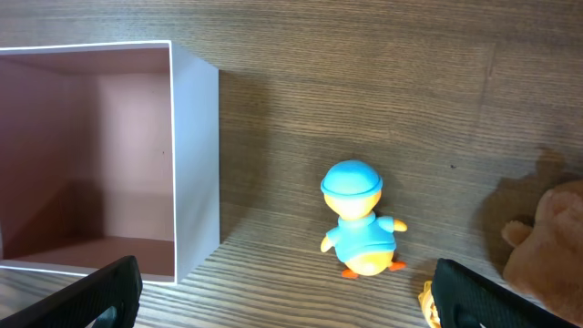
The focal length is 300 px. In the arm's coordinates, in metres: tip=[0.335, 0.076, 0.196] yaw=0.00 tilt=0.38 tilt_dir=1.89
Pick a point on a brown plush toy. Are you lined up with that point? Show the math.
Brown plush toy: at (543, 270)
Where the gripper would land: (315, 183)
Gap right in the image ≈ 0.178 m
Gap up in the image ≈ -0.055 m
Image right, in the arm's axes = (cos(yaw), sin(yaw)) = (cos(0.00), sin(0.00)) = (1.000, 0.000)
Image up, in the arm's axes = (-sin(yaw), cos(yaw)) = (0.000, 1.000)
Move = gap right * image right + gap up * image up = 0.178 * (1.000, 0.000) + (-0.055) * (0.000, 1.000) = (0.178, -0.055) m
Target = tip + move = (0.335, 0.076) + (0.178, -0.055) = (0.513, 0.021) m
Length of the move = sqrt(0.178^2 + (-0.055)^2) = 0.186 m
Lined up (within 0.02 m)? 0.186 >= 0.02, so no
